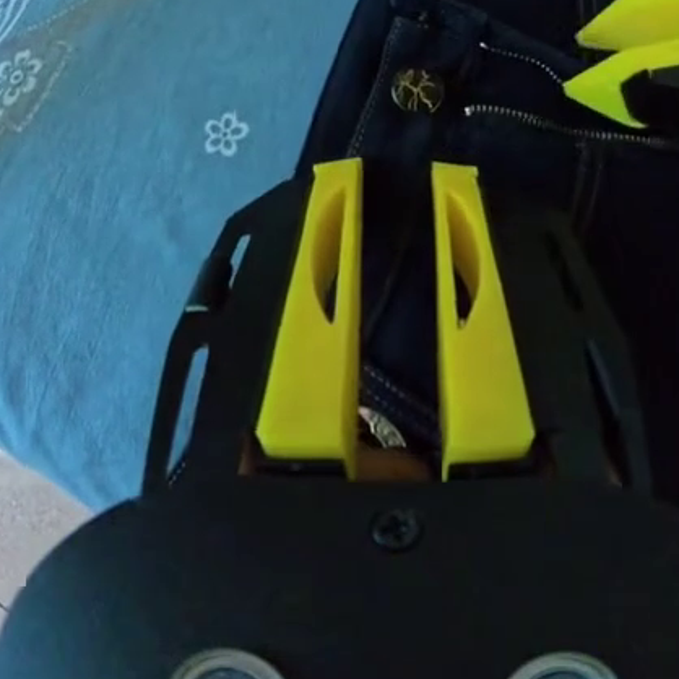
Which is the far one, the surface at [494, 514] or the surface at [72, 234]?
The surface at [72, 234].
Camera-to-surface at [366, 62] range? Roughly is fine.
0.18 m.
Estimate the camera's range to the surface at [535, 85]. Roughly is fine.
0.17 m.
What's the camera depth reading for the surface at [194, 103]? Roughly is fine.
0.20 m.
